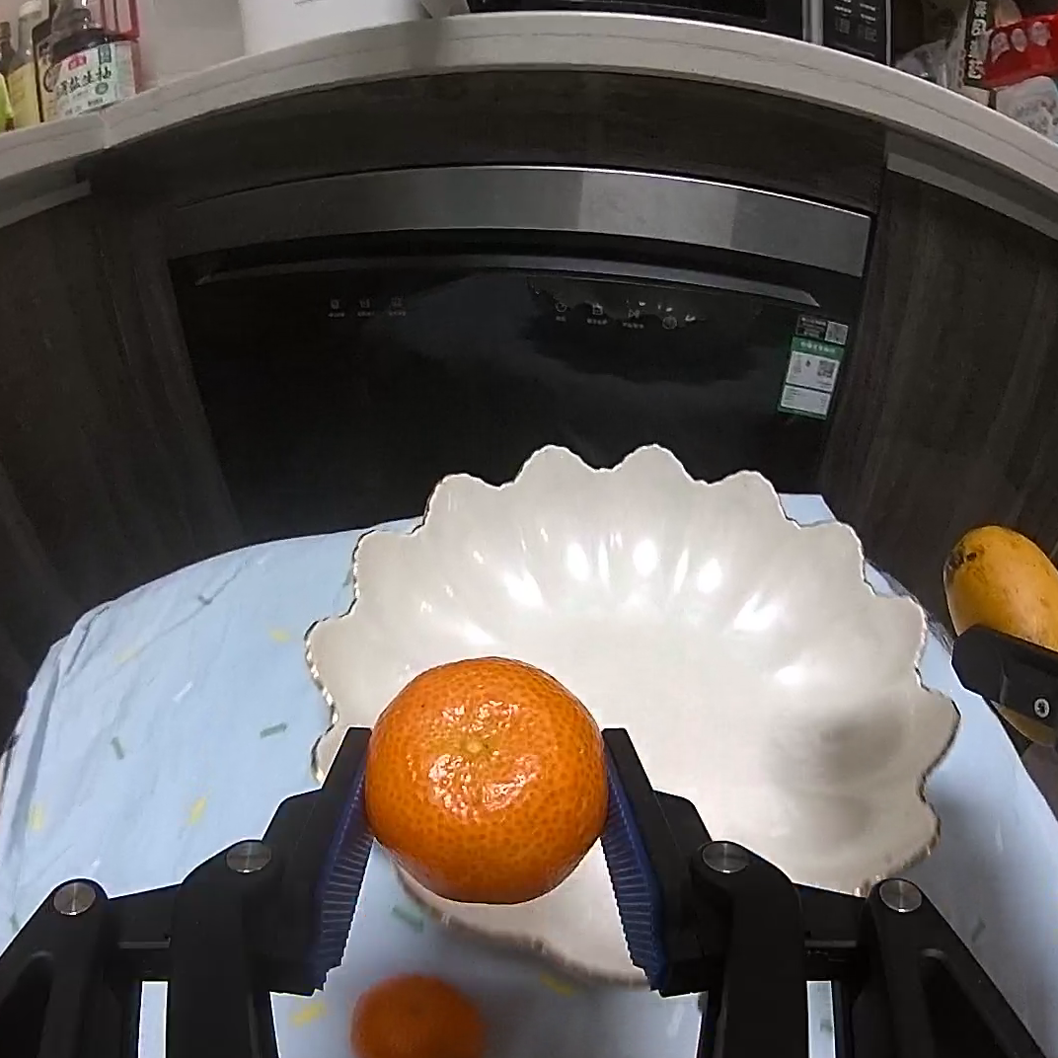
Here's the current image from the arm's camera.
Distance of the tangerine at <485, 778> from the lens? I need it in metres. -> around 0.088 metres
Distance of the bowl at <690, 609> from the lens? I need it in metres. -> around 0.330 metres
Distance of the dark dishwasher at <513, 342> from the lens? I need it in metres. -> around 0.453 metres
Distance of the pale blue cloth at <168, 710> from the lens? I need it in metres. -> around 0.294 metres
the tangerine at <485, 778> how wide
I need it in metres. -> around 0.039 metres
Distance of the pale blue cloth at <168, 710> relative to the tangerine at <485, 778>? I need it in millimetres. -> around 271 millimetres
